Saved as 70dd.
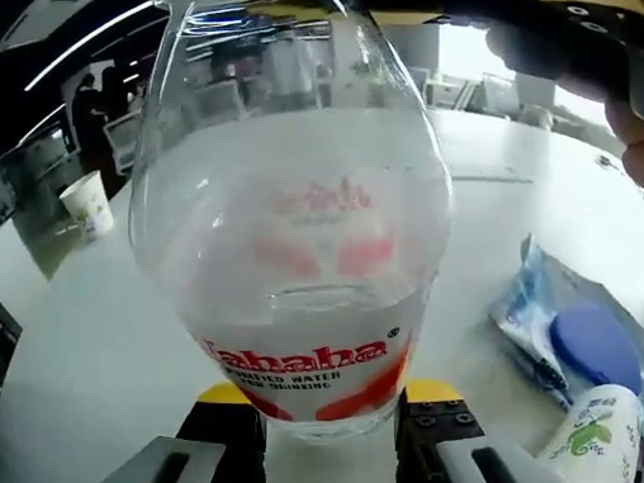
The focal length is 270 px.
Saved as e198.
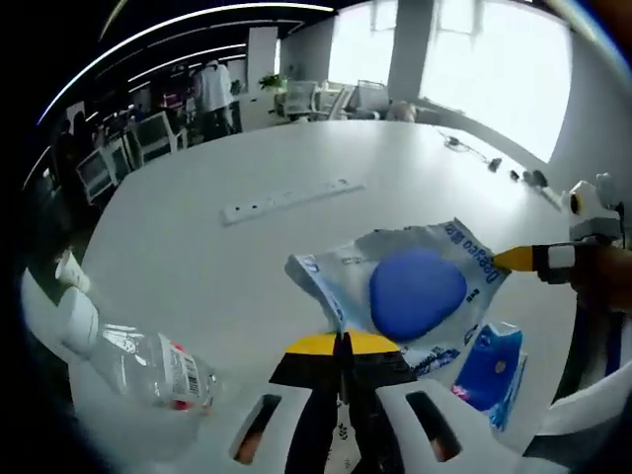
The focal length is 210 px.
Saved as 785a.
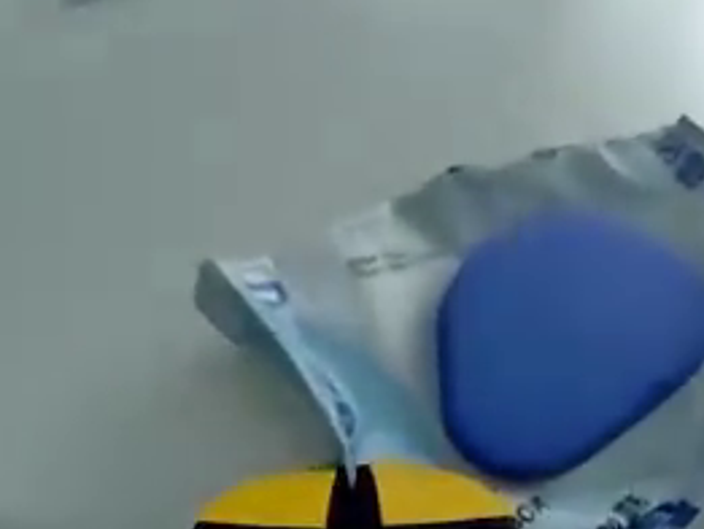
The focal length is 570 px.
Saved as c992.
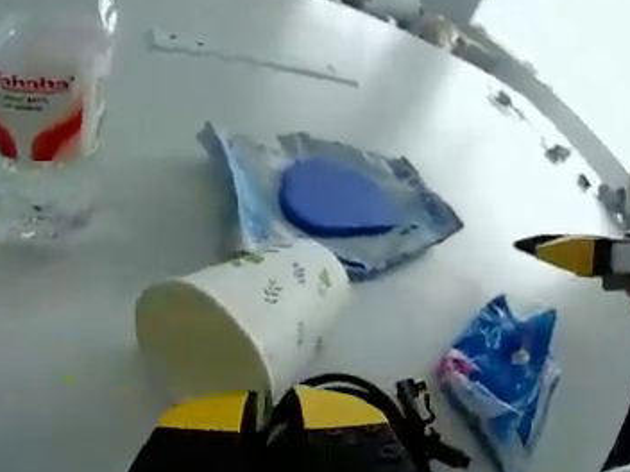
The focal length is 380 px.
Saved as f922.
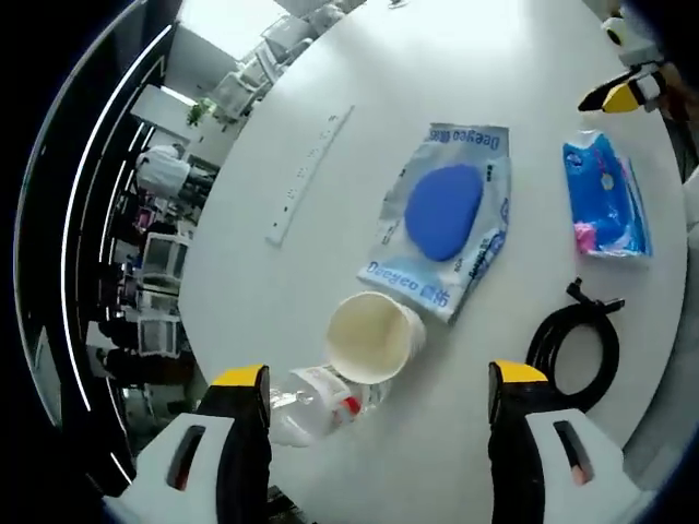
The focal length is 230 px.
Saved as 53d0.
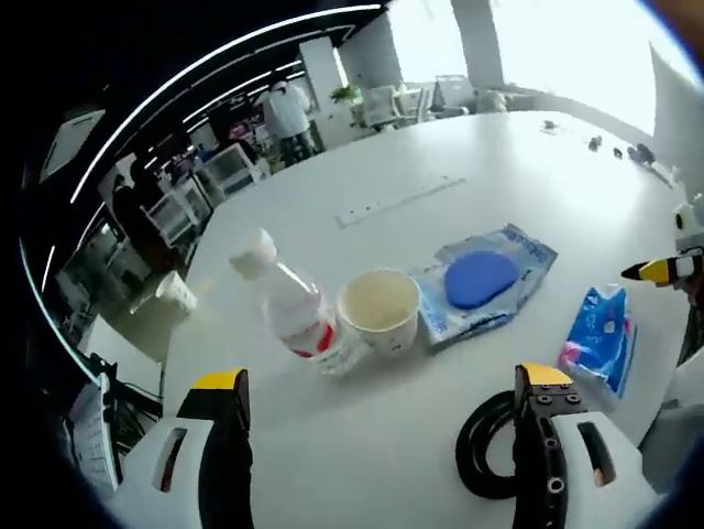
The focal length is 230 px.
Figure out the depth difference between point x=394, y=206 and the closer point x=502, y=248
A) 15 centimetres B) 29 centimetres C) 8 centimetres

A) 15 centimetres

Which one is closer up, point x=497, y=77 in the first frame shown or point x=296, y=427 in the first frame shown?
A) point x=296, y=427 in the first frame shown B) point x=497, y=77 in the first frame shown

A) point x=296, y=427 in the first frame shown

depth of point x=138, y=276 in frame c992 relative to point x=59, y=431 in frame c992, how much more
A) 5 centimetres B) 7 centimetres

B) 7 centimetres

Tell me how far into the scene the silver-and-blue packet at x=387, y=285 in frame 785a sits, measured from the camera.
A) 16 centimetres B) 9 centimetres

A) 16 centimetres

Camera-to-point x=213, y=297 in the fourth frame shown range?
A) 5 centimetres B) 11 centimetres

B) 11 centimetres

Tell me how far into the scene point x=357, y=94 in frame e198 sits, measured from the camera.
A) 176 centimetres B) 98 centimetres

A) 176 centimetres

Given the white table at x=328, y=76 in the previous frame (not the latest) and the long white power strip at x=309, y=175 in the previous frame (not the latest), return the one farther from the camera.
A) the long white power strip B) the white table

B) the white table

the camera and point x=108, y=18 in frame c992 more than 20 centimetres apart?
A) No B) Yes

A) No

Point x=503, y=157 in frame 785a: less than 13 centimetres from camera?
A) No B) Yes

A) No

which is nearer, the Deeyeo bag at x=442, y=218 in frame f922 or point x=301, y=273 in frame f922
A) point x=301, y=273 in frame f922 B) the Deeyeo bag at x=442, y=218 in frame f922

B) the Deeyeo bag at x=442, y=218 in frame f922

